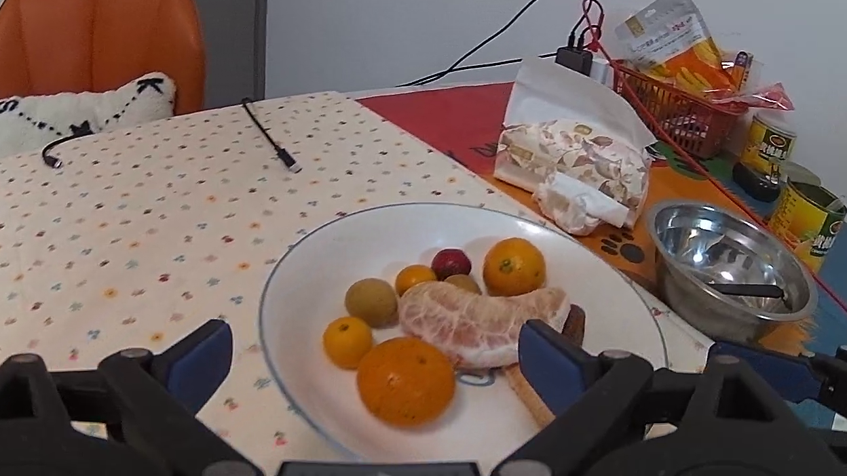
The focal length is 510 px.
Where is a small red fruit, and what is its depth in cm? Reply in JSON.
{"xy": [451, 261], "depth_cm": 29.9}
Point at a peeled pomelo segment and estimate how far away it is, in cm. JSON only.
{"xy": [472, 317], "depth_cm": 25.0}
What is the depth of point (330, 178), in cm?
43.6
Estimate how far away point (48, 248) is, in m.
0.308
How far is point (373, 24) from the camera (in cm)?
130.4
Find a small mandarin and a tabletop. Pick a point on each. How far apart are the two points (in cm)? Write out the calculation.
Small mandarin: at (347, 341), depth ≈ 23.6 cm
Tabletop: at (44, 229), depth ≈ 32.6 cm
Offset across the image ≈ 24.6 cm
Depth offset = 32.6 − 23.6 = 9.0 cm
Total distance = √(offset across the image² + depth offset²) = √(24.6² + 9.0²) = 26.2 cm
